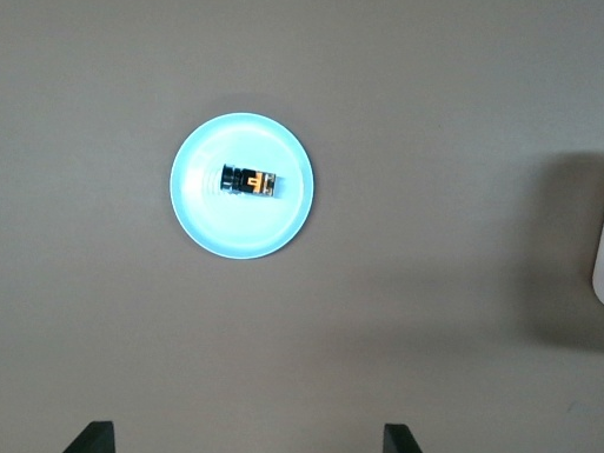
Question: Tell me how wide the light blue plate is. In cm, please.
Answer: 18.3

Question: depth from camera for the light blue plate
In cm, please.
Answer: 60.4

